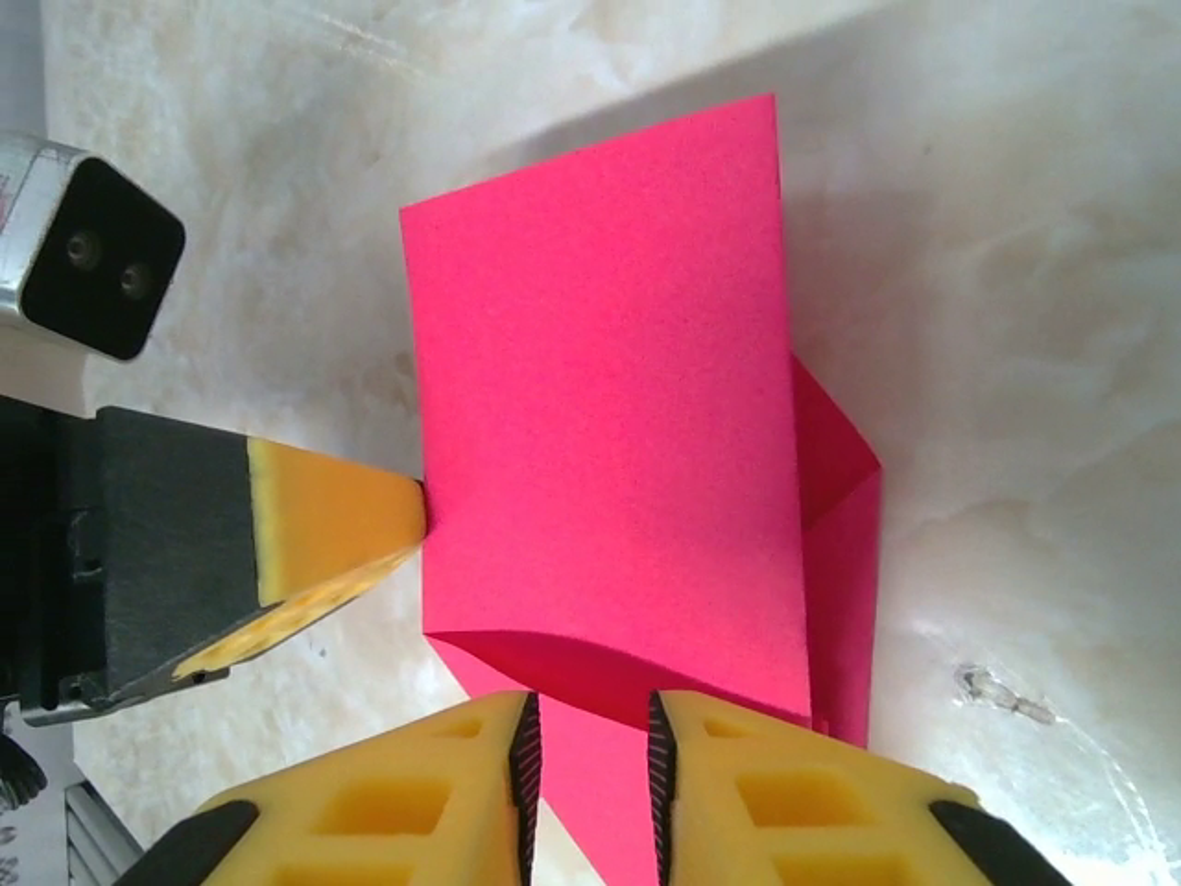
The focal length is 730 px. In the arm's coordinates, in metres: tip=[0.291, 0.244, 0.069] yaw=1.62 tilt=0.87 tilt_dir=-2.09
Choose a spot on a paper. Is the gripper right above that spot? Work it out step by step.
Paper: pixel (617, 554)
Going straight down, the gripper lands at: (752, 660)
Offset right in the image ≈ -0.026 m
Offset up in the image ≈ 0.014 m
Image right, in the arm's axes = (cos(yaw), sin(yaw)) = (cos(1.62), sin(1.62)) = (-0.049, 0.999)
Image up, in the arm's axes = (-sin(yaw), cos(yaw)) = (-0.999, -0.049)
Move = offset right × image right + offset up × image up = -0.026 × (-0.049, 0.999) + 0.014 × (-0.999, -0.049) = (-0.013, -0.027) m
Target = tip + move = (0.291, 0.244) + (-0.013, -0.027) = (0.278, 0.217) m
Distance to move = √((-0.013)² + (-0.027)²) = 0.030 m
Lined up (within 0.02 m)? 0.030 ≥ 0.02, so no
